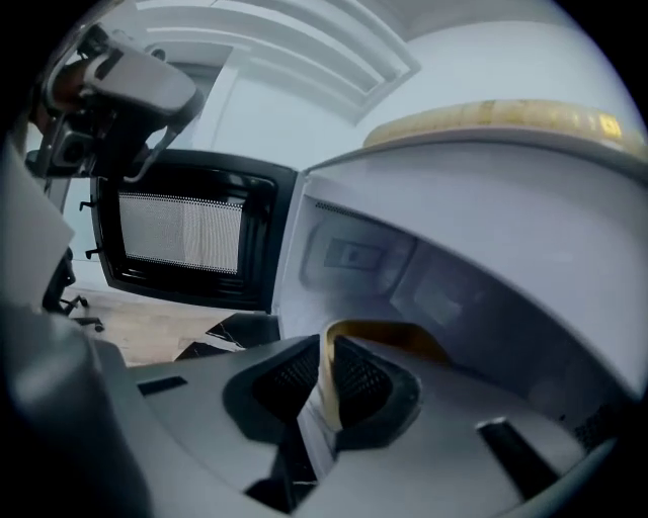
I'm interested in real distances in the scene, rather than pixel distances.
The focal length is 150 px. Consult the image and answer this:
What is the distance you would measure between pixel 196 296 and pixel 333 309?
243 mm

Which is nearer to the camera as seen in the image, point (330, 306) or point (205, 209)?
point (205, 209)

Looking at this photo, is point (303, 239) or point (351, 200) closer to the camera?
point (351, 200)

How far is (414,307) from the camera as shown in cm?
28.8

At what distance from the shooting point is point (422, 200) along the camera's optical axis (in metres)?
0.039

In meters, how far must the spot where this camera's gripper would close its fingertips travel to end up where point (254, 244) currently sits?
0.159

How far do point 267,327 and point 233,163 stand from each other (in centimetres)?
25.2

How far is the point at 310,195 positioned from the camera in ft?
0.507

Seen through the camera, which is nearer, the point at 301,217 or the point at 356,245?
the point at 301,217

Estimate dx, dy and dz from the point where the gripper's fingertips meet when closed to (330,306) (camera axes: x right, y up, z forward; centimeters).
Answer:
(1.7, -3.3, 16.5)

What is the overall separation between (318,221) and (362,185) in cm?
13.8

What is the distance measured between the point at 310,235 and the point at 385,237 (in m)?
0.153

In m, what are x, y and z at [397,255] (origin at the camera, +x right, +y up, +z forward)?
(0.156, 0.007, 0.311)

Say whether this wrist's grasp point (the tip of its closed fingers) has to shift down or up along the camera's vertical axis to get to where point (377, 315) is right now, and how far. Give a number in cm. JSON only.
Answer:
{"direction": "down", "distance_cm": 5.7}

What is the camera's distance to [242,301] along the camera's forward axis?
0.241 m

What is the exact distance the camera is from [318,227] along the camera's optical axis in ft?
0.686

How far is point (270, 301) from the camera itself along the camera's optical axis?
25.5 cm

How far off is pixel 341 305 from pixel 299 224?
0.170 meters

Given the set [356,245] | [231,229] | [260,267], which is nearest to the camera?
[231,229]

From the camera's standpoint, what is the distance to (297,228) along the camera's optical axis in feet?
0.663

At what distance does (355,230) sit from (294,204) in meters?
0.108

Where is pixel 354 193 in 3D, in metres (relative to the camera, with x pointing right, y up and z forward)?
(0.015, 0.034, 0.075)

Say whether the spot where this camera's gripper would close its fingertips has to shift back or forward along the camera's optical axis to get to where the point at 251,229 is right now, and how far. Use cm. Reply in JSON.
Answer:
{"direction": "forward", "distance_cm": 9.4}

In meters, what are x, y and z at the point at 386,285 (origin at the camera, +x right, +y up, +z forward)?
(0.141, -0.062, 0.336)

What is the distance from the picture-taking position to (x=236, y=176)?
158 mm

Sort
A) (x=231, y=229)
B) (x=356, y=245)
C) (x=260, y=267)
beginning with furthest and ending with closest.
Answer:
1. (x=356, y=245)
2. (x=260, y=267)
3. (x=231, y=229)

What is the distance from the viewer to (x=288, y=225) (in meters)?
0.202
